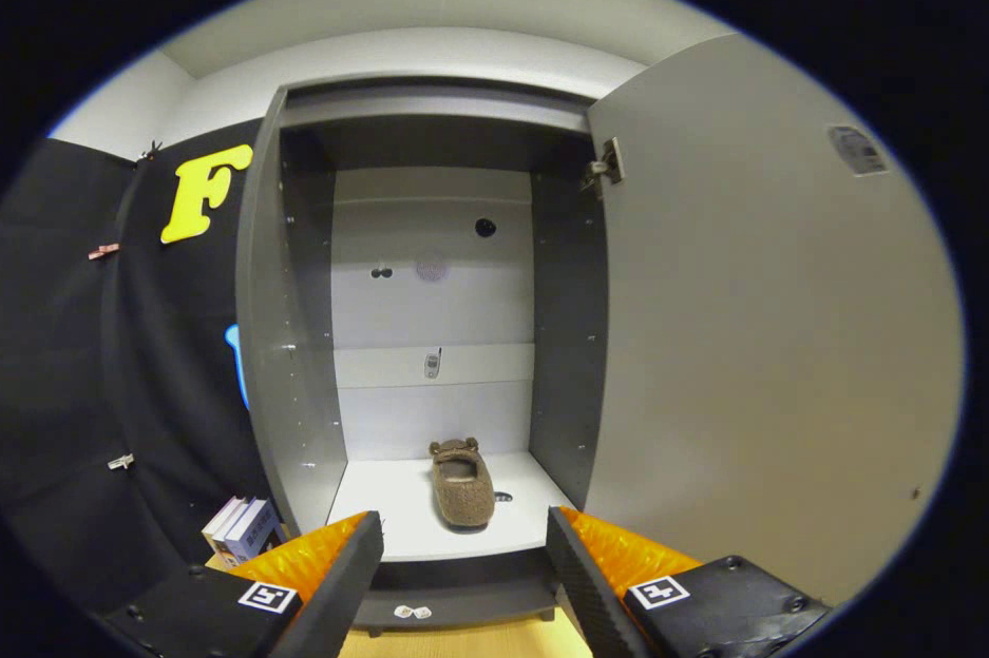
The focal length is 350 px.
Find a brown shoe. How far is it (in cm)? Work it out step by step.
Position in the image: (461, 484)
Opposite edges: (432, 489), (491, 481)
Apparent size = √((491 − 432)² + (489 − 481)²) = 60 px
Actual size ≈ 7.4 cm
Depth = focal length × actual size ÷ apparent size = 350 × 7.4 ÷ 60 = 43.2 cm
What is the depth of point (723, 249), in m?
0.18
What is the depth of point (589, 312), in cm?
38.3
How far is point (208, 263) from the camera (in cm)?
60.3
